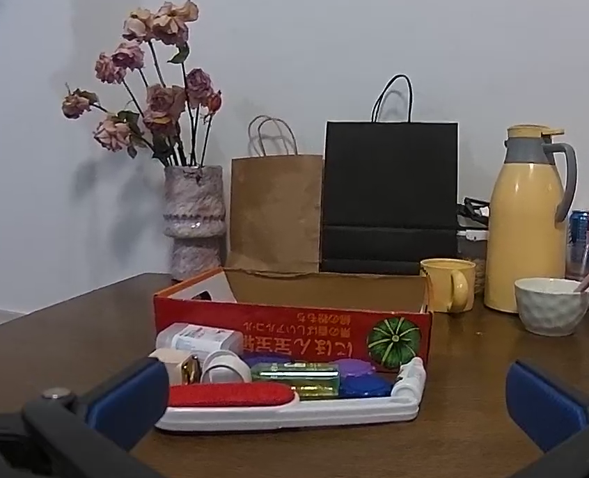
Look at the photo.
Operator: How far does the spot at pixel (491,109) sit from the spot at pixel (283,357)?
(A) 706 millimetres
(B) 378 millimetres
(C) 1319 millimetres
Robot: (A) 706 millimetres
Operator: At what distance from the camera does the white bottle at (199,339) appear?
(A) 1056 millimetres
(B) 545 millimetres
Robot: (B) 545 millimetres
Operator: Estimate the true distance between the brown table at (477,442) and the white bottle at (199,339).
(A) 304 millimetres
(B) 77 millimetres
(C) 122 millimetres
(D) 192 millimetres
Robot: (A) 304 millimetres
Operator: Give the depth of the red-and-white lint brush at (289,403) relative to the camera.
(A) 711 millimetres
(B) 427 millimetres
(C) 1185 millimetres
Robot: (B) 427 millimetres
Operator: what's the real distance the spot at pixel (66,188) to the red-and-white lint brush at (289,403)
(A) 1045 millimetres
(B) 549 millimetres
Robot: (A) 1045 millimetres
